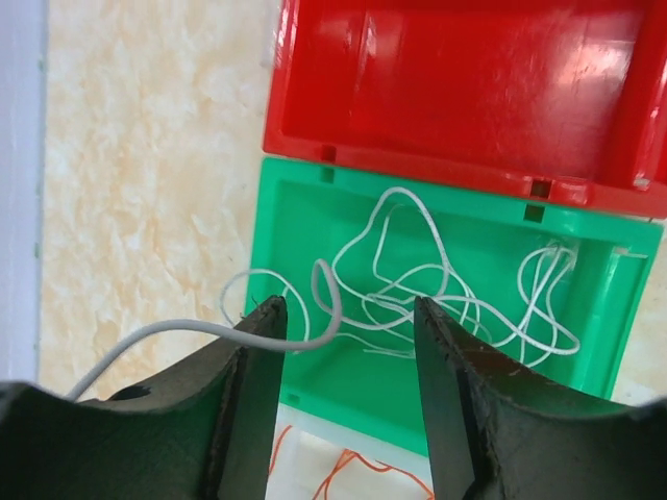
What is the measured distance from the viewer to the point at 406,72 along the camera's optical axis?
258mm

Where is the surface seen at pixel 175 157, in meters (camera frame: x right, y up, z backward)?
(-0.115, 0.067, -0.332)

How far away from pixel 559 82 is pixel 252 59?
188 millimetres

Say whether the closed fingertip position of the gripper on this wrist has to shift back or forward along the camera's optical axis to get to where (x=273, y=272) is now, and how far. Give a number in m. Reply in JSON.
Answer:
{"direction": "forward", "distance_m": 0.074}

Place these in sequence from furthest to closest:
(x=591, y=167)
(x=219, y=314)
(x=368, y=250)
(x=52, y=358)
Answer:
(x=52, y=358) > (x=219, y=314) > (x=368, y=250) > (x=591, y=167)

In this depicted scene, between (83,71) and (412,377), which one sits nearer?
(412,377)

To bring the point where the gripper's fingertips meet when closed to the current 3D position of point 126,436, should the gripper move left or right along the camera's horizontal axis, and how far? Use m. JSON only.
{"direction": "left", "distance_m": 0.026}

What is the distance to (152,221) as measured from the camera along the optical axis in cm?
34.8

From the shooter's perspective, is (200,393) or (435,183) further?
(435,183)

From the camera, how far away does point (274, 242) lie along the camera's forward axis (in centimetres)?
22.2

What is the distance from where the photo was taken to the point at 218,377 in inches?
3.25

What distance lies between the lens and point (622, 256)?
19.2 centimetres

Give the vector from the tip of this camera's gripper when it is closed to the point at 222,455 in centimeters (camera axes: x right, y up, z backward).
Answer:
(-2.4, -1.5, 7.3)

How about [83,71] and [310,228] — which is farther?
[83,71]

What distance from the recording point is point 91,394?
40.1cm

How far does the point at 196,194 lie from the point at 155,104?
0.073 m

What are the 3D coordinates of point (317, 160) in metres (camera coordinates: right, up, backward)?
(-0.007, 0.040, -0.202)

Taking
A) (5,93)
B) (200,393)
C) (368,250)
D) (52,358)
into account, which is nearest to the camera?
(200,393)

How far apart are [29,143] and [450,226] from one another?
361 mm

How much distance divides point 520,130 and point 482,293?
9.2cm

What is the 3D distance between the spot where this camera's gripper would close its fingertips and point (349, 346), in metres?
0.138

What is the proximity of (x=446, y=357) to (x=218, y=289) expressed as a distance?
26.3cm

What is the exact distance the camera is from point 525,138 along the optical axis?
238 mm

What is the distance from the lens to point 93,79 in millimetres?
353

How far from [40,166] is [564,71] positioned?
40.4cm

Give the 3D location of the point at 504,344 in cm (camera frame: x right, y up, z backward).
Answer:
(9.7, -5.4, -25.2)

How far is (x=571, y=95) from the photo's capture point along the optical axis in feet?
0.745
